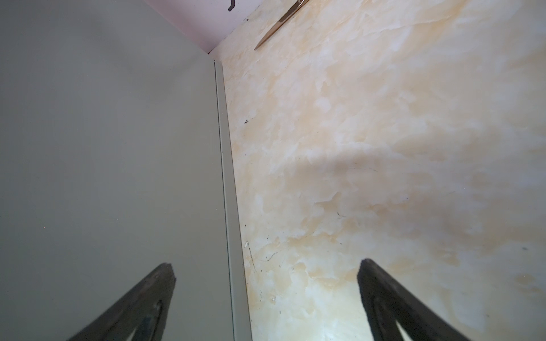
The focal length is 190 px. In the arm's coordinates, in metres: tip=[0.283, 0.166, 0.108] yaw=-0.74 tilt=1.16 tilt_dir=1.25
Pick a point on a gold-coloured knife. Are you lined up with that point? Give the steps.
Gold-coloured knife: pixel (279, 24)
Going straight down, the gripper lands at: (343, 273)
Gap right in the picture: about -0.026 m
Gap up in the picture: about 0.365 m
Picture right, in the arm's axes = (cos(yaw), sin(yaw)) = (cos(-0.74), sin(-0.74)) = (0.738, -0.674)
Picture up, in the arm's axes = (-sin(yaw), cos(yaw)) = (0.674, 0.738)
Move = gap right * picture right + gap up * picture up = -0.026 * (0.738, -0.674) + 0.365 * (0.674, 0.738) = (0.227, 0.287) m
Target = tip + move = (0.283, 0.166) + (0.227, 0.287) = (0.510, 0.453) m
Length of the move = sqrt(0.227^2 + 0.287^2) = 0.366 m
Lined up (within 0.02 m)? 0.366 >= 0.02, so no
